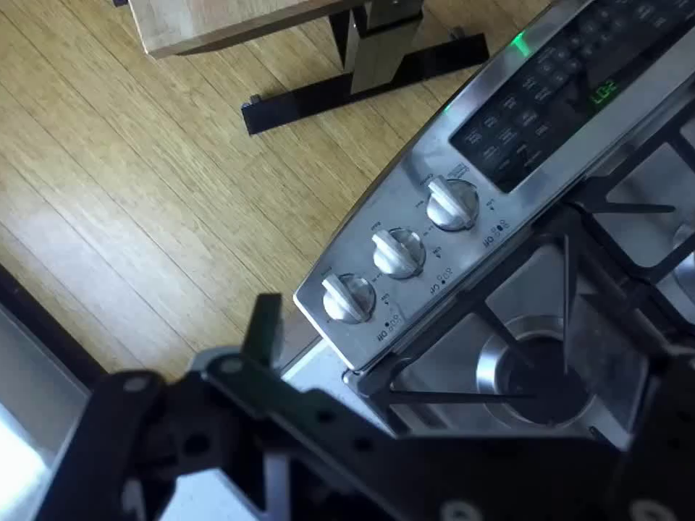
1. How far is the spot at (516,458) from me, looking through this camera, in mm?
Looks like 93 millimeters.
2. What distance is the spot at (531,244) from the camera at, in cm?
Looks like 50.5 centimeters.
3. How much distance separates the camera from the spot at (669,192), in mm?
Close to 495 millimeters.
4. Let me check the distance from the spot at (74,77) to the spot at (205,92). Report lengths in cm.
That's roughly 37.7 centimeters.
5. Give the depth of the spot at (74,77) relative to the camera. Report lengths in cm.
146.0 centimeters from the camera.
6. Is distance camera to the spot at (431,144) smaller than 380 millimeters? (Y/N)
N.
